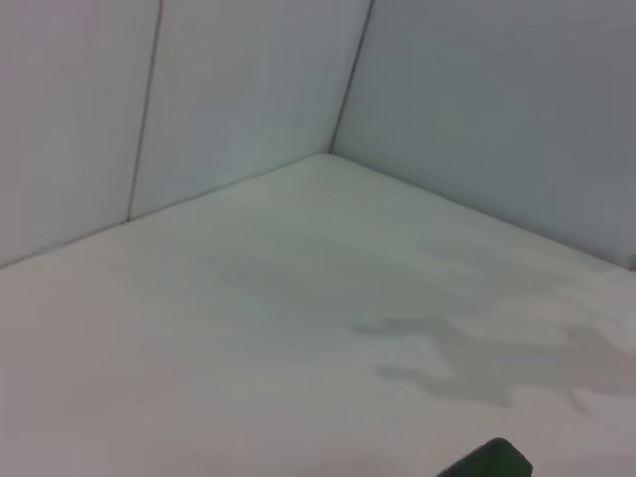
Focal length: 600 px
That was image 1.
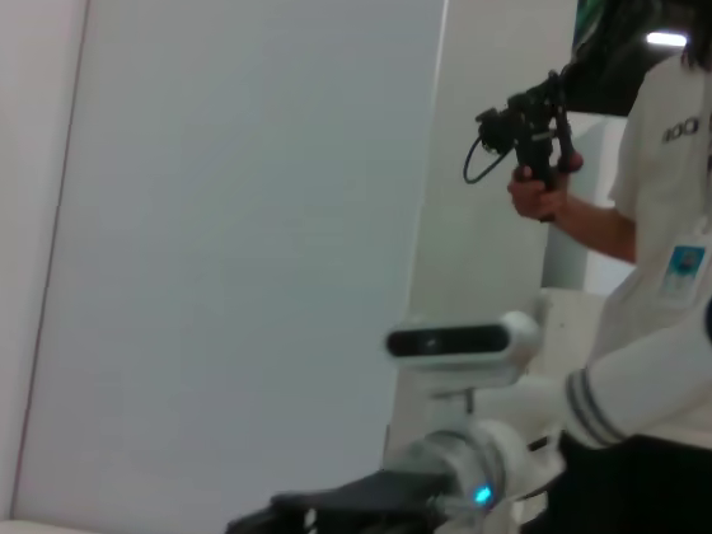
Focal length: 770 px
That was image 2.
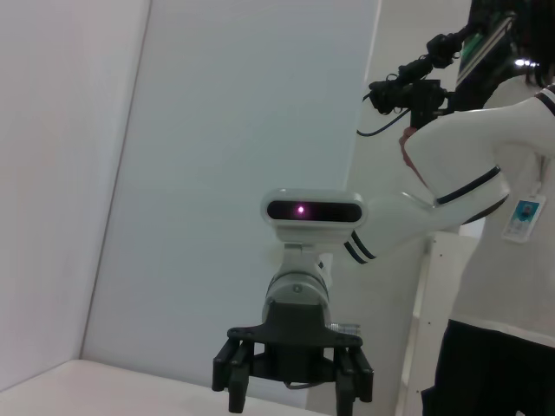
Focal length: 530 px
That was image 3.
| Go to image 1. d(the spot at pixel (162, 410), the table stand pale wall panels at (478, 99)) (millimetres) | 539 |
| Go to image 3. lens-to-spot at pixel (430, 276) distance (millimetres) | 2126 |
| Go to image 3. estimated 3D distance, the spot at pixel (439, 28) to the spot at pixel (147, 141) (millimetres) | 1506 |
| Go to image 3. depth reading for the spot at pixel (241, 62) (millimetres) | 909 |
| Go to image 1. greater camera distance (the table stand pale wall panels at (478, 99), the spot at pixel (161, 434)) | table stand pale wall panels at (478, 99) |
